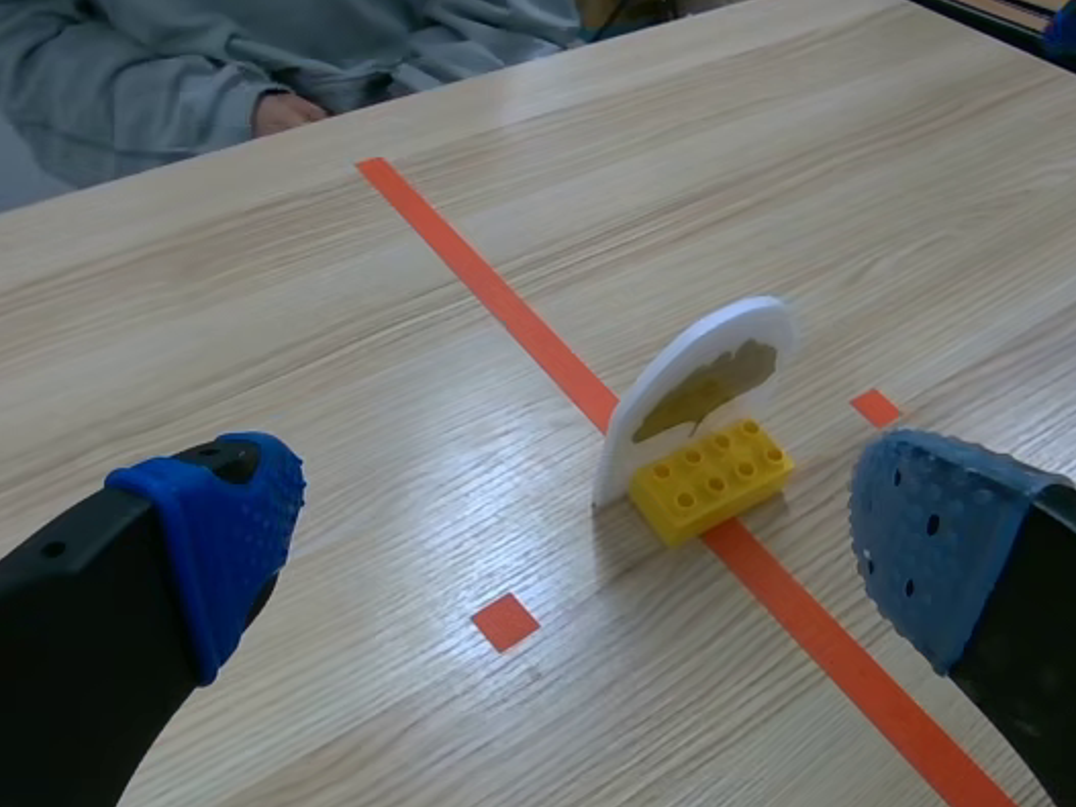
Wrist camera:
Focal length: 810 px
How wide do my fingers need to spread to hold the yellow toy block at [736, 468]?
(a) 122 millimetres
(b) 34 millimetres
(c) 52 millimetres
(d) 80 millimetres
b
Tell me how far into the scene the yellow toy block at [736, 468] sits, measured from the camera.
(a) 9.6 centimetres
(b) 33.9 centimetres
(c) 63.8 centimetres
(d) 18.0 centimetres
b
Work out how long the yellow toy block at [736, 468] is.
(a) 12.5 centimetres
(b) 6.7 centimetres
b
